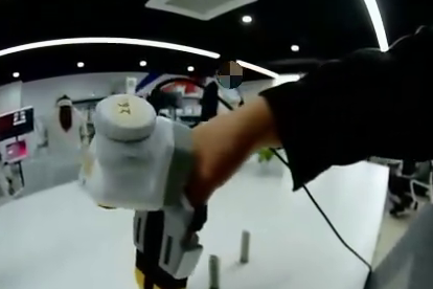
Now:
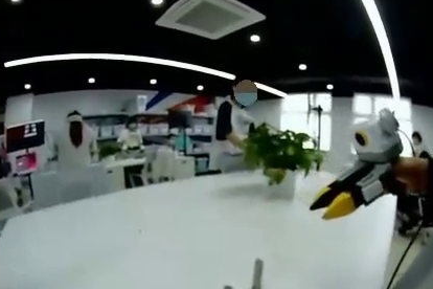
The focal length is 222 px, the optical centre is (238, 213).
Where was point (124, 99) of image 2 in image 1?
[114, 82]
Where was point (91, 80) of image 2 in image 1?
[80, 64]
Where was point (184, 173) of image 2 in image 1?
hidden
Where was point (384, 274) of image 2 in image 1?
[374, 250]
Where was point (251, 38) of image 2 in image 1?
[243, 19]
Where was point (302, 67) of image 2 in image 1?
[295, 48]
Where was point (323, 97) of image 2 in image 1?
hidden
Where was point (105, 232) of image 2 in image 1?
[94, 212]
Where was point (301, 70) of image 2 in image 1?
[294, 51]
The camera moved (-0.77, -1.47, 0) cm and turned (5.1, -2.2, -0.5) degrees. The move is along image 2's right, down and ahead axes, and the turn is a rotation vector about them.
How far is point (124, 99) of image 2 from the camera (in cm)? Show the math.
Match in image 1: (114, 82)
Lens distortion: too large to triangulate
Depth by eye ≈ 439.9 cm
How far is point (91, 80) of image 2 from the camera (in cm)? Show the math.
Match in image 1: (80, 64)
Lens distortion: too large to triangulate
Depth by eye ≈ 364.2 cm
